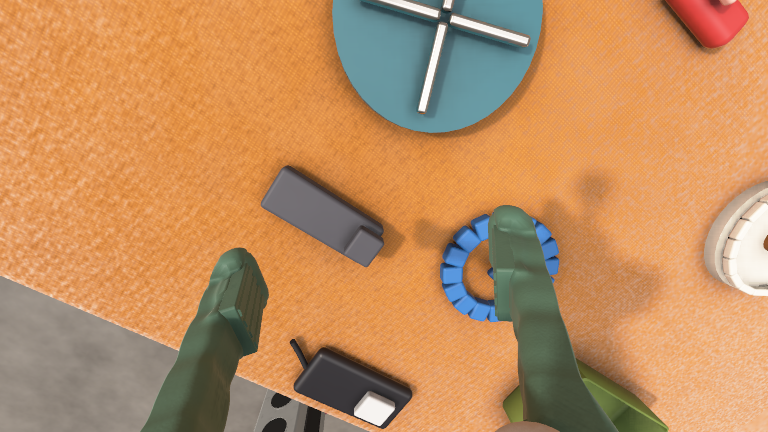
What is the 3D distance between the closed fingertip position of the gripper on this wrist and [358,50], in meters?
0.15

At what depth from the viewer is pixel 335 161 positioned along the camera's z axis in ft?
0.84

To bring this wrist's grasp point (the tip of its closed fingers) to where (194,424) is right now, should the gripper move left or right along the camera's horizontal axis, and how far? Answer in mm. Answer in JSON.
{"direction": "left", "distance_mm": 38}

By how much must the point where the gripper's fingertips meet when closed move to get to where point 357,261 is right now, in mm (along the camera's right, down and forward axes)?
(-17, 21, 117)

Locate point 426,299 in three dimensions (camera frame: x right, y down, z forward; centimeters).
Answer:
(4.3, 8.5, 30.5)

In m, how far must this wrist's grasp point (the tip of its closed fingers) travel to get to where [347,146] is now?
0.14

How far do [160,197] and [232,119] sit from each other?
91 mm

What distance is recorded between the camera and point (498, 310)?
9.9cm

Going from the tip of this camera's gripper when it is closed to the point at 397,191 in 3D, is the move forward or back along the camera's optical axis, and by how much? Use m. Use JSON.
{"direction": "forward", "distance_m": 0.133}

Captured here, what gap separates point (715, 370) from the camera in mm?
376

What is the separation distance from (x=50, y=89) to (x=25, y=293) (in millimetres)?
1309

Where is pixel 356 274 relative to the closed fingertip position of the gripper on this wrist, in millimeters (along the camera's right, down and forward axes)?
(-21, 39, 154)

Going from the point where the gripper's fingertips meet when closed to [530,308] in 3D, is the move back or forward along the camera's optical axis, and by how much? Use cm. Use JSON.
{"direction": "back", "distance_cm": 5.6}

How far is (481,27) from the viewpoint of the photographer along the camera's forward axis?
202 mm

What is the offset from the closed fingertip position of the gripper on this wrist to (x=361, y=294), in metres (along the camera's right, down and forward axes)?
(-0.017, 0.060, 0.162)

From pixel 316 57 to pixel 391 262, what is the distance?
7.32 inches

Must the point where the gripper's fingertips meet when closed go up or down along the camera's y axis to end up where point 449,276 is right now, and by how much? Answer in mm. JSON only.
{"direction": "down", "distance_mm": 40}

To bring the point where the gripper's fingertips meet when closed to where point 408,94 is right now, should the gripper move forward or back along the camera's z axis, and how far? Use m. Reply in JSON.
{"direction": "forward", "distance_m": 0.089}

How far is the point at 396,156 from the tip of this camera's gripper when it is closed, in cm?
14.2

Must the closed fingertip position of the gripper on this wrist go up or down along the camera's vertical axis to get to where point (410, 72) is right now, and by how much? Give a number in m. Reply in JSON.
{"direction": "up", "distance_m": 0.122}
